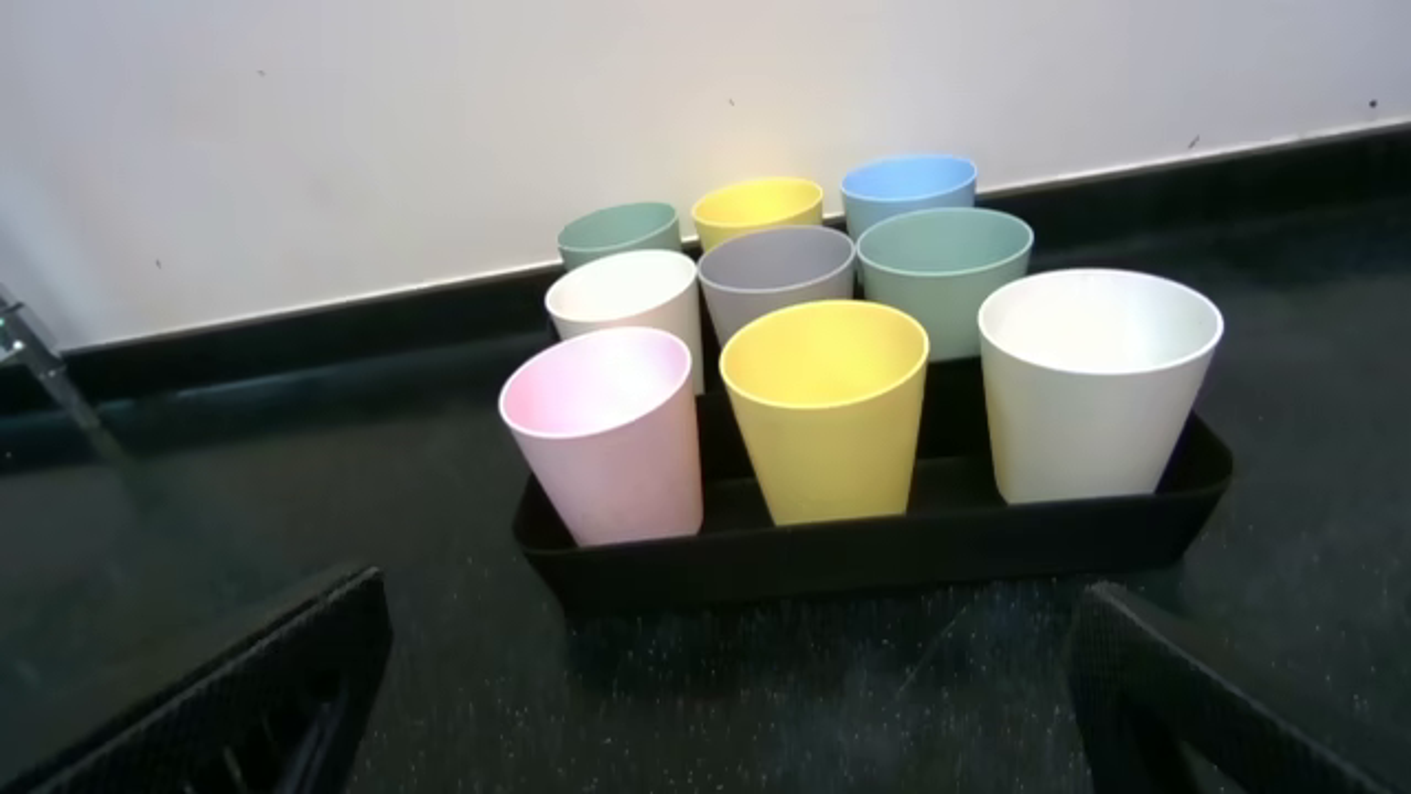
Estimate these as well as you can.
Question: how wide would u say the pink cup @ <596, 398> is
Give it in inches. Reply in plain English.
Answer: The pink cup @ <596, 398> is roughly 2.7 inches across.

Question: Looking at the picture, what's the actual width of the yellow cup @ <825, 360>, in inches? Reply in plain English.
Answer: Measured across, the yellow cup @ <825, 360> comes to 2.6 inches.

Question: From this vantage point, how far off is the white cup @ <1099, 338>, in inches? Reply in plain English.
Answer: In camera coordinates, the white cup @ <1099, 338> has a depth of 11.3 inches.

